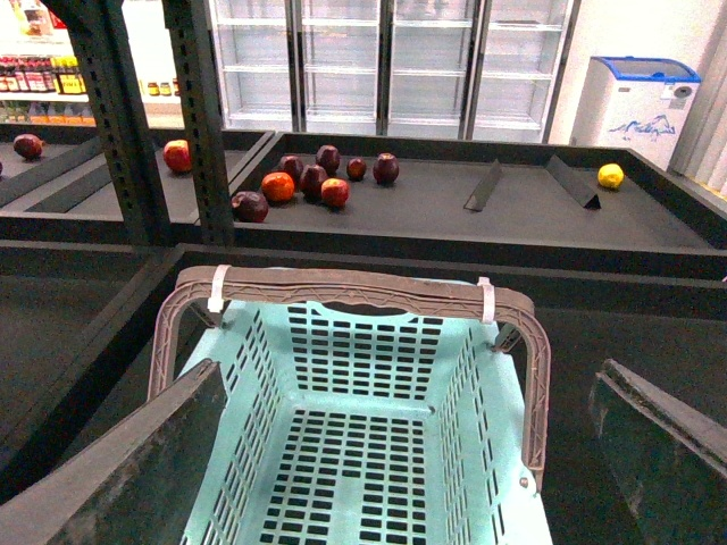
(1) Is the gap between the camera and the basket at column 364, row 430 smaller than 1000 mm?
[A] No
[B] Yes
Solution: B
(2) the yellow lemon at column 610, row 175 further from lens than point column 274, row 293
[A] No
[B] Yes
Solution: B
(3) Distance between point column 670, row 413 and point column 457, row 487 please
[A] 254 mm
[B] 421 mm
[C] 93 mm
[D] 153 mm
Solution: B
